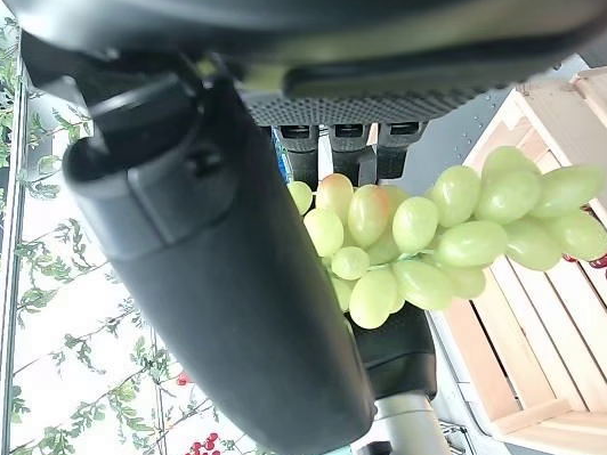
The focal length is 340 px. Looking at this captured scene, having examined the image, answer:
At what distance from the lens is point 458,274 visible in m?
0.158

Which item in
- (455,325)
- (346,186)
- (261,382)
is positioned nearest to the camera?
(261,382)

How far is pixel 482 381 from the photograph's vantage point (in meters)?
0.599

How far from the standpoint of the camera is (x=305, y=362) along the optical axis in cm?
7.2

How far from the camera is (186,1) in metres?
0.044

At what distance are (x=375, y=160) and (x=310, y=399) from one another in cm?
12.1

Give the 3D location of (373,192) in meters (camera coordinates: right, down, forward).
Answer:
(0.033, -0.017, 0.162)

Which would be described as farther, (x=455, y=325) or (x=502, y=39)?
(x=455, y=325)

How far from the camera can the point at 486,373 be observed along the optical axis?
0.602 m

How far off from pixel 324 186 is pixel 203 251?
0.395ft

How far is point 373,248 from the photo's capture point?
168 mm

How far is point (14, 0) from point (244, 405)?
0.078m

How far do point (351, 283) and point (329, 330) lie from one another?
93mm

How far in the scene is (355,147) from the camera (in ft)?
0.478

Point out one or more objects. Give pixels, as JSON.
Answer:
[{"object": "grapes", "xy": [442, 229]}]

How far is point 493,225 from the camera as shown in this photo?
0.149 m

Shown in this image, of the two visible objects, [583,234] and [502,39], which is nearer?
[502,39]

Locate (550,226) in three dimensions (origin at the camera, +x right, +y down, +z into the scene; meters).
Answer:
(0.111, -0.001, 0.156)
